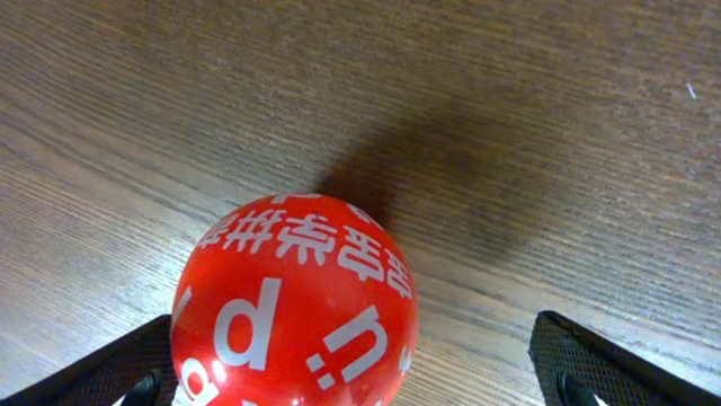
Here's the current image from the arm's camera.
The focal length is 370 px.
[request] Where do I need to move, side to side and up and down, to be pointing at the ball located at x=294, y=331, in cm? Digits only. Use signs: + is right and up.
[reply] (-1.2, 1.8)
